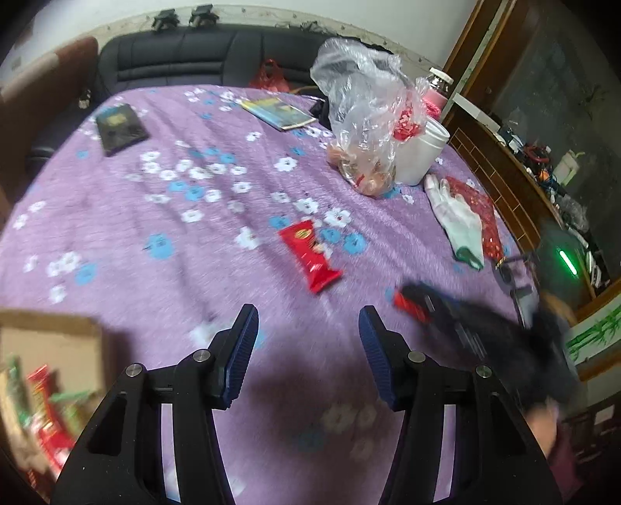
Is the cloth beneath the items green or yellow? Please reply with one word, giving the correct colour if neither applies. Purple
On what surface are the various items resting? A table with a floral cloth
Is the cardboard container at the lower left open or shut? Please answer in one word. Open
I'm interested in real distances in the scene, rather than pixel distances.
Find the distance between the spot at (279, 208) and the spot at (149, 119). about 28.5 centimetres
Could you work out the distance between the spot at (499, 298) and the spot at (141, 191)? about 49.5 centimetres
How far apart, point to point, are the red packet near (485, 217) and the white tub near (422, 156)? about 18.2 centimetres
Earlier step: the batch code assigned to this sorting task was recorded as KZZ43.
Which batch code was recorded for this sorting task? The recorded batch code was KZZ43.
